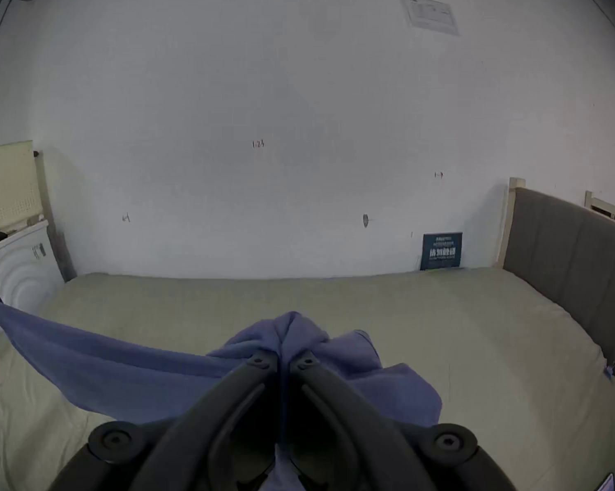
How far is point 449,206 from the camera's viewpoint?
2.454 feet

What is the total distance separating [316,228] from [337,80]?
1.638ft

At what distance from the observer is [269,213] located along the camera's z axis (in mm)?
777

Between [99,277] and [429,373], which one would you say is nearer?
[429,373]

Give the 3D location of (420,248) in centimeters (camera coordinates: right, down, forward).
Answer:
(42.1, 1.1, 80.5)

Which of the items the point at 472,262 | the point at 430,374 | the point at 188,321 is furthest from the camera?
the point at 472,262

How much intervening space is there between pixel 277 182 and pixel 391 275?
1.627 feet

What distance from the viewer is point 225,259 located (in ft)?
2.754

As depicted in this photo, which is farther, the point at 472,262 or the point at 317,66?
the point at 472,262

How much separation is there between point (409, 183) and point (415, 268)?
320 mm

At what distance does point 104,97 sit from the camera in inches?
23.37

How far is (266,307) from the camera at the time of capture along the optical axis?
0.639m

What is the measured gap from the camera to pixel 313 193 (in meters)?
0.751

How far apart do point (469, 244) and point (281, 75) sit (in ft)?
3.001

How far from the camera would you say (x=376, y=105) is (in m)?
0.643

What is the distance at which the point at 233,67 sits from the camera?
1.962 ft

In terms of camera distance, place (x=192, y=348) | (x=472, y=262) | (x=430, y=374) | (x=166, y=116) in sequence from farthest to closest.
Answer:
1. (x=472, y=262)
2. (x=166, y=116)
3. (x=192, y=348)
4. (x=430, y=374)

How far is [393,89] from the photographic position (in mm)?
619

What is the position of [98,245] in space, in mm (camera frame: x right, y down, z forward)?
(-1035, 2, 847)

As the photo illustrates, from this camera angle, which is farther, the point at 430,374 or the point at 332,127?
the point at 332,127

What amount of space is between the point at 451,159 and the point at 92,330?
1308 millimetres

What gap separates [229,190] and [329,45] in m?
0.604

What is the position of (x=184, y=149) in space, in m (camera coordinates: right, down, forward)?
(-0.425, -0.342, 0.698)
